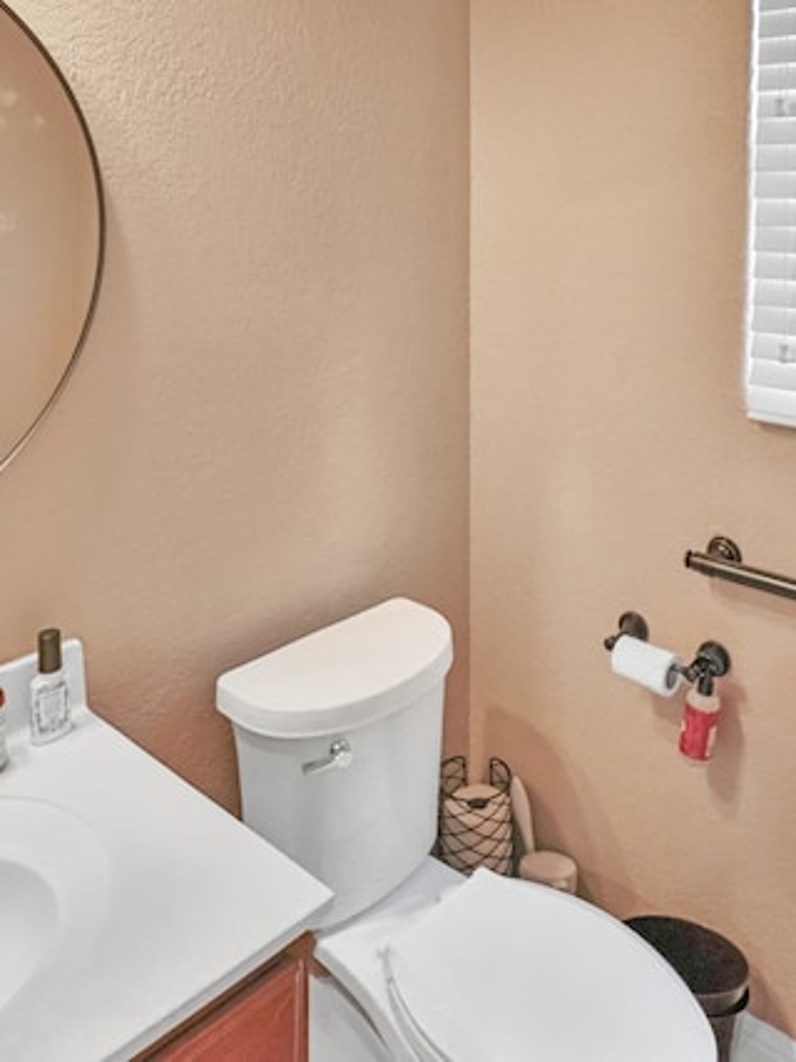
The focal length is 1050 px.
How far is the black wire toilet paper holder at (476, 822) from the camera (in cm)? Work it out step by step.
Endpoints: (464, 756), (464, 873)
Actual size ≈ 22.3 cm
Size in the image = 873 - 756 = 117 px
Depth = focal length * actual size / size in the image = 1050 * 22.3 / 117 = 200.1 cm
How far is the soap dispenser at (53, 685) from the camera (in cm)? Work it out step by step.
Endpoints: (51, 627), (50, 741)
Actual size ≈ 14.9 cm
Size in the image = sqrt((51 - 50)^2 + (741 - 627)^2) = 114 px
Depth = focal length * actual size / size in the image = 1050 * 14.9 / 114 = 137.2 cm
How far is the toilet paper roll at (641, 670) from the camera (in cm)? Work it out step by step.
Endpoints: (612, 647), (681, 683)
Actual size ≈ 12.8 cm
Size in the image = sqrt((681 - 612)^2 + (683 - 647)^2) = 78 px
Depth = focal length * actual size / size in the image = 1050 * 12.8 / 78 = 172.3 cm
